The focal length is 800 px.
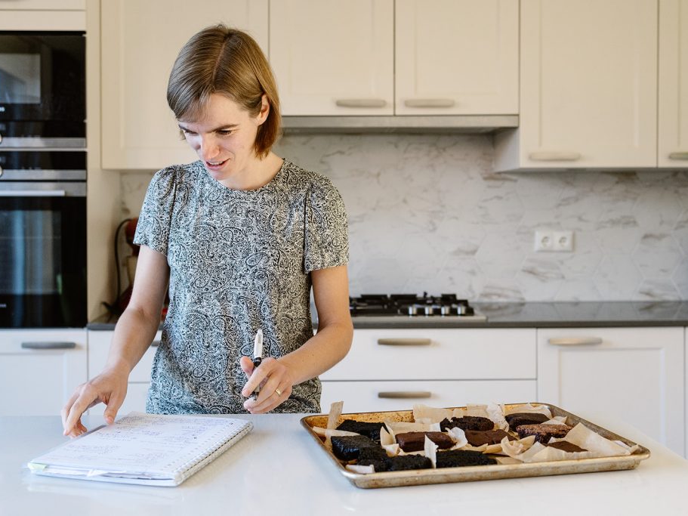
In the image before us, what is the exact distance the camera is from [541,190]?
125 inches

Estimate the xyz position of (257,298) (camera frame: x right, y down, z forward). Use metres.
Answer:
(-0.17, 0.08, 1.55)

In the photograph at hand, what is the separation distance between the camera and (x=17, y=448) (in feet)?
4.03

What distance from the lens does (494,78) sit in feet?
9.21

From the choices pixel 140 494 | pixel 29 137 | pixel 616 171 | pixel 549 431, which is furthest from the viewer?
pixel 616 171

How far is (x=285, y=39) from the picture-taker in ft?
9.06

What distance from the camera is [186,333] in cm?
155

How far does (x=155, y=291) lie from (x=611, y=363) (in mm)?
1674

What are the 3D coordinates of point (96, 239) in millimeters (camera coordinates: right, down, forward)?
(-861, -66, 2761)

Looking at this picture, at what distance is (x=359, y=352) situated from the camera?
102 inches

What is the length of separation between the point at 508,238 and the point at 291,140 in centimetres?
94

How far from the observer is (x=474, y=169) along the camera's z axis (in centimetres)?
316

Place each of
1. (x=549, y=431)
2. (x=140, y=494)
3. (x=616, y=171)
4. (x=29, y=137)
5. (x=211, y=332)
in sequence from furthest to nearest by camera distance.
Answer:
(x=616, y=171) → (x=29, y=137) → (x=211, y=332) → (x=549, y=431) → (x=140, y=494)

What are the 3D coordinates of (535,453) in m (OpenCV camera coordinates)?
(0.26, 0.27, 1.10)

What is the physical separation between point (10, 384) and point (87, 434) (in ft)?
4.97

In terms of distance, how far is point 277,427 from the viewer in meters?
1.34

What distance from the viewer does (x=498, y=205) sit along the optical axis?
10.4ft

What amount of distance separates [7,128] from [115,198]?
0.53 metres

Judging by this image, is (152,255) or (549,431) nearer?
(549,431)

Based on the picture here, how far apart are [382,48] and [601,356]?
1.28 m

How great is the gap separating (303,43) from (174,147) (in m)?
0.57

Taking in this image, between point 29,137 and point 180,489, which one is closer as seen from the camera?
point 180,489

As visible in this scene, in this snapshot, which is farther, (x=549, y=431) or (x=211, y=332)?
(x=211, y=332)
